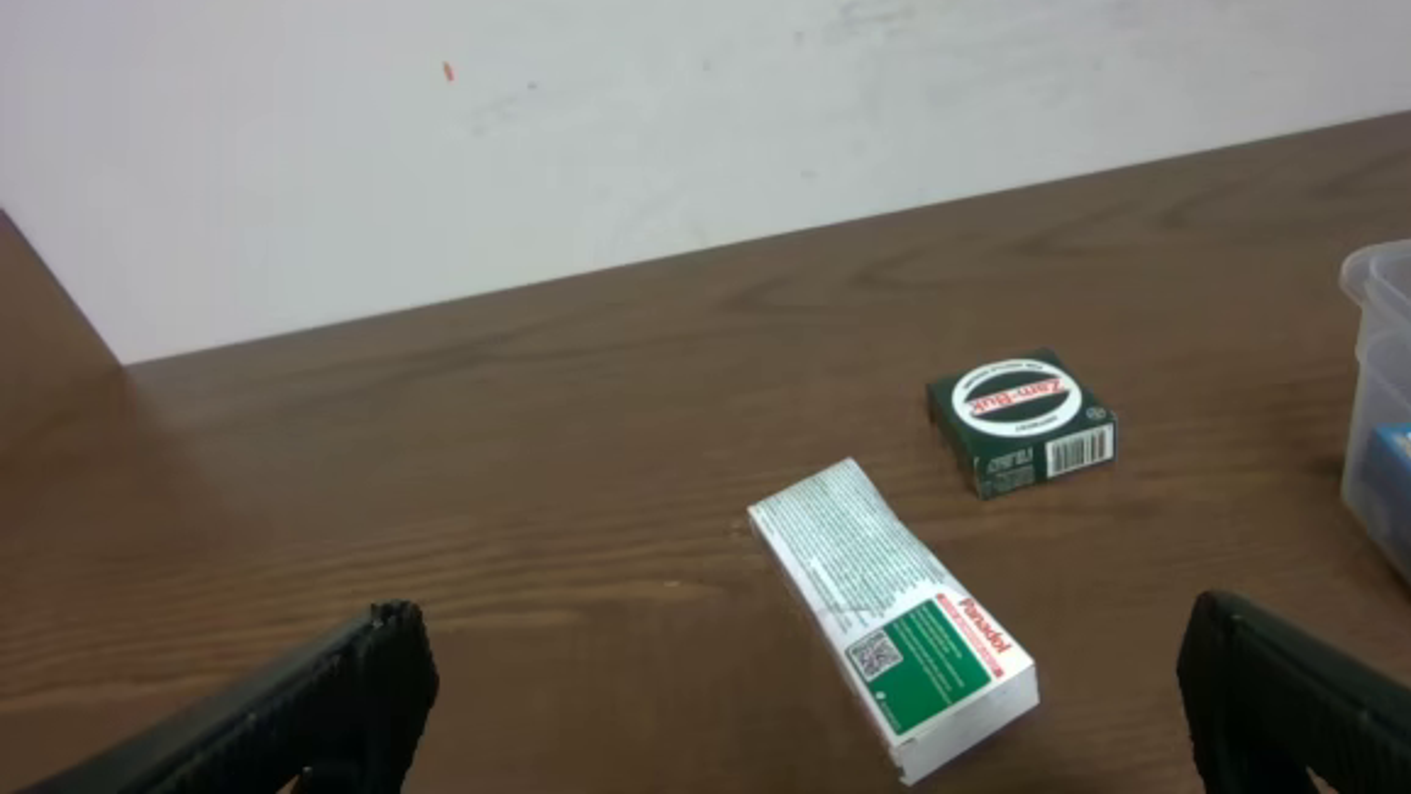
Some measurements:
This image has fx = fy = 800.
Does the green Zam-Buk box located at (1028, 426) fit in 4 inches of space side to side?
yep
